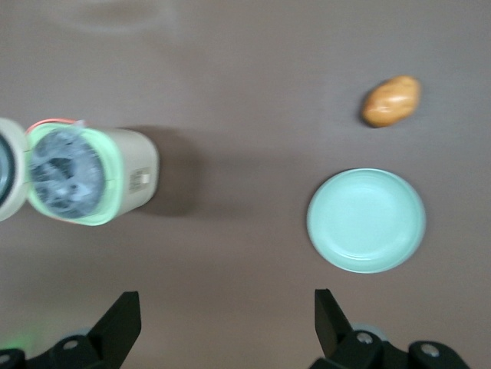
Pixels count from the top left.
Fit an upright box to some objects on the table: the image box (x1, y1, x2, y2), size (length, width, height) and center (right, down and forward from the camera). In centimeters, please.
1. brown potato: [362, 75, 420, 128], [9.5, 6.6, 4.7], [24.3, -13.8, 49.5] cm
2. turquoise plate: [307, 168, 426, 273], [20.3, 19.0, 1.7], [22.1, 6.8, 54.7] cm

